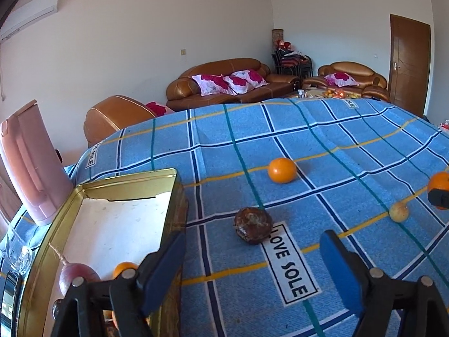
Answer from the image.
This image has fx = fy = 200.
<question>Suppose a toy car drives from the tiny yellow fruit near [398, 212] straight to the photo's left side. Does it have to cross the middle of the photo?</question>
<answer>yes</answer>
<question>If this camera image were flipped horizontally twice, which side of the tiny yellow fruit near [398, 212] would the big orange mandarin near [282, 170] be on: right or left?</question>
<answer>left</answer>
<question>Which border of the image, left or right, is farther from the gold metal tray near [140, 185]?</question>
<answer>right</answer>
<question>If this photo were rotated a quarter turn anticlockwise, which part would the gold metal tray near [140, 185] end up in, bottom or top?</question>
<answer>bottom</answer>
